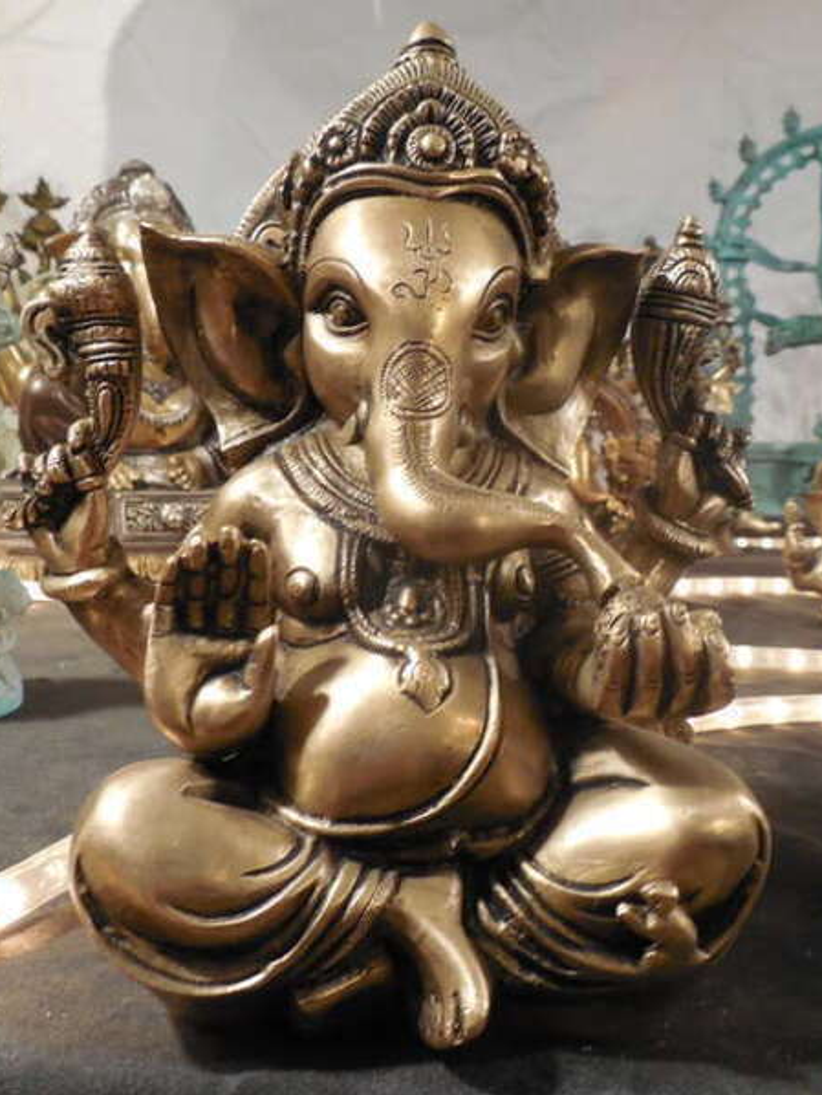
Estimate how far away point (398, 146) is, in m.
0.21
